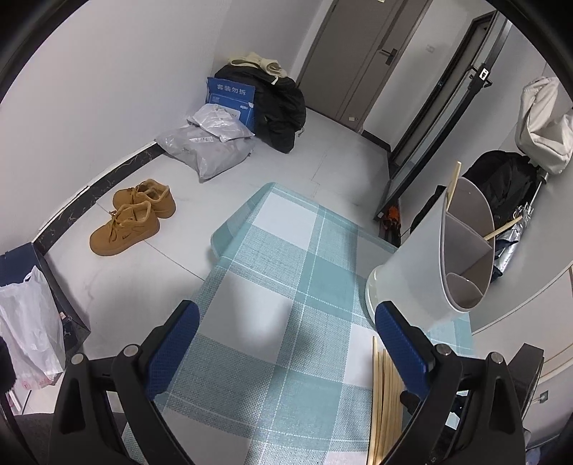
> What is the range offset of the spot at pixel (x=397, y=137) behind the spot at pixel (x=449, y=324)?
1702 millimetres, approximately.
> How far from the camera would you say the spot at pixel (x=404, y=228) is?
Somewhere near 1036 millimetres.
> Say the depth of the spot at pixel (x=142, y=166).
The spot at pixel (x=142, y=166) sits about 820 millimetres away.
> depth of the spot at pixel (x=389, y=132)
Its depth is about 1984 millimetres.
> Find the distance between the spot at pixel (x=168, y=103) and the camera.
About 752 millimetres from the camera.
